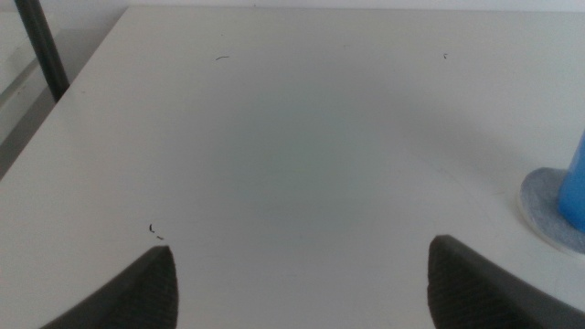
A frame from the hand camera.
What's the camera's distance to the dark post near [41, 50]? Answer in a sentence. The camera's distance to the dark post near [41, 50] comes out to 15.1 inches.
How far left or right should I steer the arm to line up with the dark post near [41, 50]? Answer in a sentence. For the fingers to line up with the dark post near [41, 50], the hand should shift 9.3 inches left.
